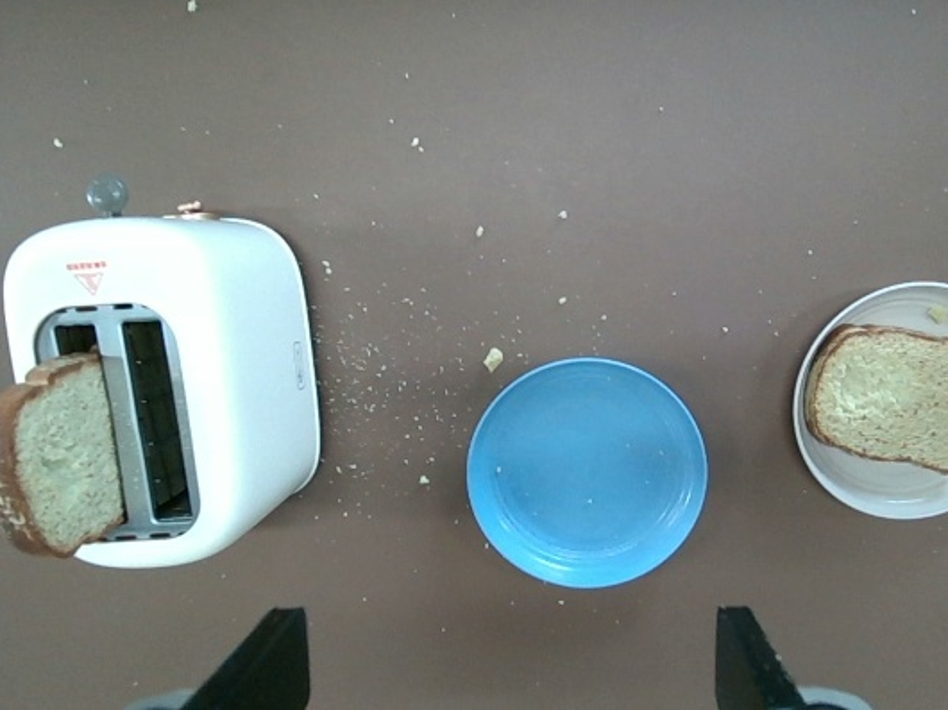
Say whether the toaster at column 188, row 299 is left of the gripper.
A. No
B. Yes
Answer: B
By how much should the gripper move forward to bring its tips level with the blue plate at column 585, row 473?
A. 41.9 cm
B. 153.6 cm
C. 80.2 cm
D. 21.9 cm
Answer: A
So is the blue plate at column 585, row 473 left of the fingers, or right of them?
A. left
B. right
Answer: B
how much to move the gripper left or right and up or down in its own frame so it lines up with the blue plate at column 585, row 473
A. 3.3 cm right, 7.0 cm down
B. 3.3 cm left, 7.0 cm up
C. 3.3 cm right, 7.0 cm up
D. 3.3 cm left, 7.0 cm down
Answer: A
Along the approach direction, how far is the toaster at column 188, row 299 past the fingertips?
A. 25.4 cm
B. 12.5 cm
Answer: A
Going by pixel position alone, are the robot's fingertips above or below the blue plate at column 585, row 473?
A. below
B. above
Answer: A
